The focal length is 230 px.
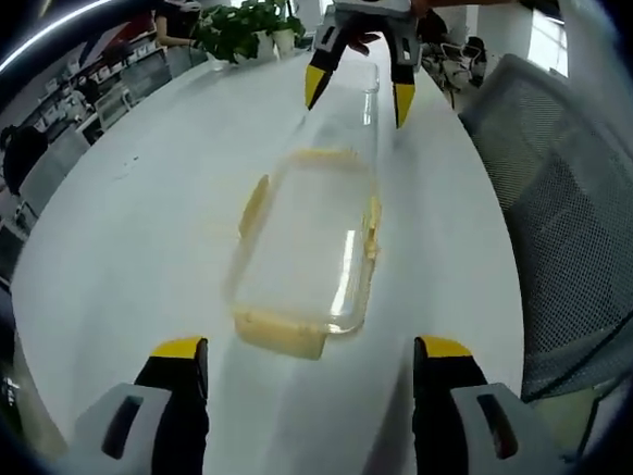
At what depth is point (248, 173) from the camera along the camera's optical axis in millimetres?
252

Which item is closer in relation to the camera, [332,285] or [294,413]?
[294,413]

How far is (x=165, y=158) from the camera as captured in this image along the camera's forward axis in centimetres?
32.0

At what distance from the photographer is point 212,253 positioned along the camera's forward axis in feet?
0.642

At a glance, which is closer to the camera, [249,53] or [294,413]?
[294,413]

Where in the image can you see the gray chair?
(571,230)

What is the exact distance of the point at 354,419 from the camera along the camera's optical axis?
4.41 inches

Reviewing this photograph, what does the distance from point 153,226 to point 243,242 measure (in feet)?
0.448

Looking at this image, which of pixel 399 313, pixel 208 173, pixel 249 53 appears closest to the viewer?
pixel 399 313

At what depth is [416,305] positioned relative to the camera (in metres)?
0.149

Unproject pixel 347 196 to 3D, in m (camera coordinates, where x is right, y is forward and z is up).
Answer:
(0.029, 0.213, 0.039)

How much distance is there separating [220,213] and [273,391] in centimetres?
17.3

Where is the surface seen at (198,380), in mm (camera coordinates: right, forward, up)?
(-47, 69, -56)

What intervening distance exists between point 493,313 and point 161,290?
288mm

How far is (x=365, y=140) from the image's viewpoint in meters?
0.262

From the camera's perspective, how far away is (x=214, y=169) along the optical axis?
269 millimetres

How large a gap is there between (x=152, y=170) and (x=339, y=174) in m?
0.315

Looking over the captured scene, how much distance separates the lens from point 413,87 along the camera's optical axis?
17.9cm
